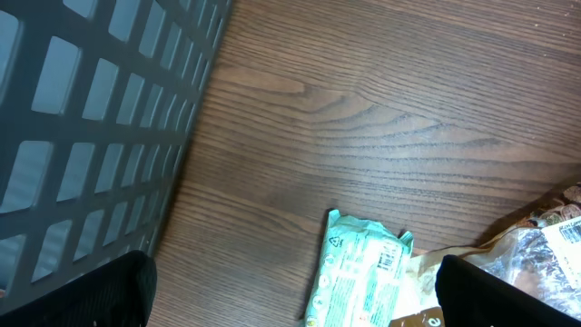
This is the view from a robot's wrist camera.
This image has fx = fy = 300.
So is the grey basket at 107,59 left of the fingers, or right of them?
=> left
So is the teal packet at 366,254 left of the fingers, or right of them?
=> right
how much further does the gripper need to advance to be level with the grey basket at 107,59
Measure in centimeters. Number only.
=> 6.2
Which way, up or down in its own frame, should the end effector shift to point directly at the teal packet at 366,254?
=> down
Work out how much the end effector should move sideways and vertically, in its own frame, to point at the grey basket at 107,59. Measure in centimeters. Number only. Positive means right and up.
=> (-7.9, 5.7)
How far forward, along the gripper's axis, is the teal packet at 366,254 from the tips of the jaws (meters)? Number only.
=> 0.125
